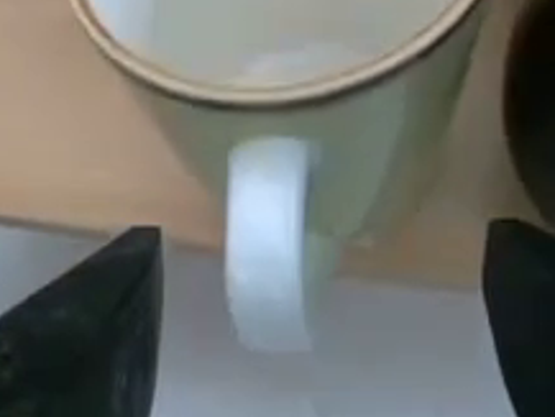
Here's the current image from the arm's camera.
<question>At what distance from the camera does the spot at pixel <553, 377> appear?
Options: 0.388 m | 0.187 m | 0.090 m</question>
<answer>0.090 m</answer>
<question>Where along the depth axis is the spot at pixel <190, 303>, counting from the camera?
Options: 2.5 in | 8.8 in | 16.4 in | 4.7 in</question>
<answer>16.4 in</answer>
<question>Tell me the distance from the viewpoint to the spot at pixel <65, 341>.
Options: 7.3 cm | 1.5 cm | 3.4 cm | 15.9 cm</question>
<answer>7.3 cm</answer>
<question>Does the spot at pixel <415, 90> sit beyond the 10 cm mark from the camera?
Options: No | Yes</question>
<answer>Yes</answer>
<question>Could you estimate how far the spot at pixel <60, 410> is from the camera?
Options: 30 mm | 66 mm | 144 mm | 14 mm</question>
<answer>66 mm</answer>
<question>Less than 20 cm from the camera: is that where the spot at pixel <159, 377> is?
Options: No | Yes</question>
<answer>No</answer>
